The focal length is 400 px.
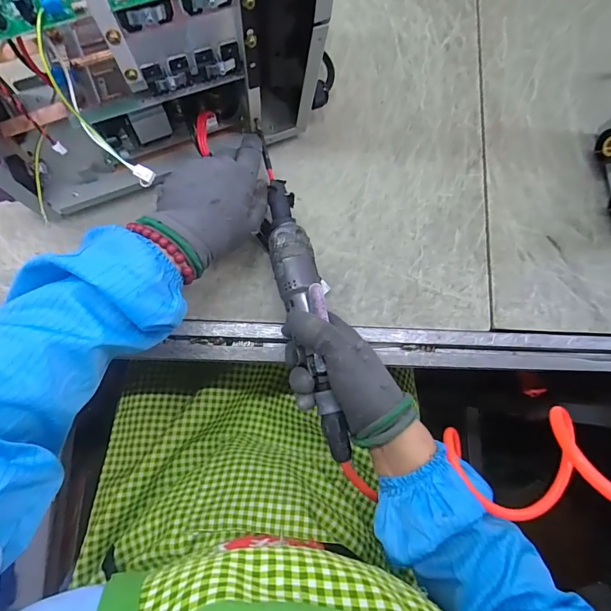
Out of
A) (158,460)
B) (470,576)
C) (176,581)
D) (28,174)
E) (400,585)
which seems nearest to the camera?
(176,581)

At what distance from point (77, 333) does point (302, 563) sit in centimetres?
20.9

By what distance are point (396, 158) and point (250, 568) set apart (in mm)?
426

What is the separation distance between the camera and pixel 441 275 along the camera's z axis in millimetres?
453

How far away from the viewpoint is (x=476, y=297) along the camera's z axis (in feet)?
1.486

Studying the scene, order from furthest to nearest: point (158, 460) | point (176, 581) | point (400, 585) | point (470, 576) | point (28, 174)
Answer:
point (158, 460) → point (28, 174) → point (470, 576) → point (400, 585) → point (176, 581)

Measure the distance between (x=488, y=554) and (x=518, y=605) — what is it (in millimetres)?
38

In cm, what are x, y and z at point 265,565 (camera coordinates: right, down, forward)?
(-2.5, 15.9, 24.6)

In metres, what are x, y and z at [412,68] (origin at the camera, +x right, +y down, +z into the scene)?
(0.131, -0.291, 0.493)

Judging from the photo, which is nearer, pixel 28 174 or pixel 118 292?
pixel 118 292

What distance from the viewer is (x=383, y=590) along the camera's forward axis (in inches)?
9.47

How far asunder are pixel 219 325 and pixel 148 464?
0.630 ft

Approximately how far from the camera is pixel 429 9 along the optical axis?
507 mm

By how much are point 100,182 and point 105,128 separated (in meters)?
0.059

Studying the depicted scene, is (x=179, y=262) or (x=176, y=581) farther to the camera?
(x=179, y=262)

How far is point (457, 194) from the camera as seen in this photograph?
0.472m

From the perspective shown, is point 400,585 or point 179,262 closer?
point 400,585

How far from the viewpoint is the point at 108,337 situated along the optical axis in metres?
0.283

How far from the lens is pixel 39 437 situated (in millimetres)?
279

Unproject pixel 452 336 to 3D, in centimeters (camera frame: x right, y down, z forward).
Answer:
(16.0, 3.4, 43.8)

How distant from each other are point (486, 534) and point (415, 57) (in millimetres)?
518

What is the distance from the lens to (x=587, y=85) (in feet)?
1.677

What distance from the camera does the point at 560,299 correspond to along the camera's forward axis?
0.462 m
